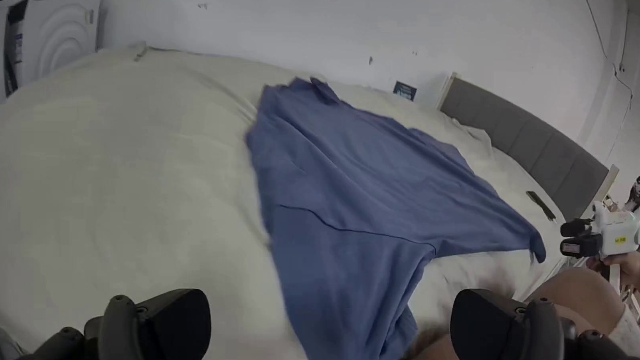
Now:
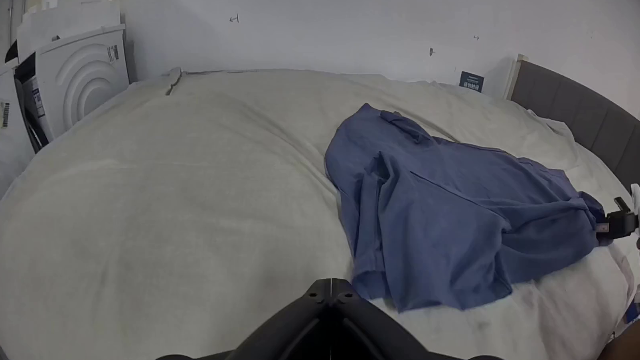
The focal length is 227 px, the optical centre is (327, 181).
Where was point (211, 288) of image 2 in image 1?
[177, 165]
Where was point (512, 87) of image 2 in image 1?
[442, 100]
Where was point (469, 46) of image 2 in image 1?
[406, 60]
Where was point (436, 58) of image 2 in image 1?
[375, 66]
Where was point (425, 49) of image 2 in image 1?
[366, 57]
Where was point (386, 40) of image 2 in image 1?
[331, 45]
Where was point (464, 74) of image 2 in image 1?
[398, 84]
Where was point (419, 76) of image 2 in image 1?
[356, 80]
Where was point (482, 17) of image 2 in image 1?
[423, 36]
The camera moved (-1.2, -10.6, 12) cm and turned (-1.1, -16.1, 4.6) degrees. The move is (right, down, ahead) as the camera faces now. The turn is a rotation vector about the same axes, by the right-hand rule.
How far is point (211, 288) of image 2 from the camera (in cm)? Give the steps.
In image 1: (177, 165)
Lens distortion: too large to triangulate
Estimated depth ~ 16.7 cm
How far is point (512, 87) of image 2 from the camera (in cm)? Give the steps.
In image 1: (442, 100)
Lens distortion: too large to triangulate
Estimated depth ~ 100.2 cm
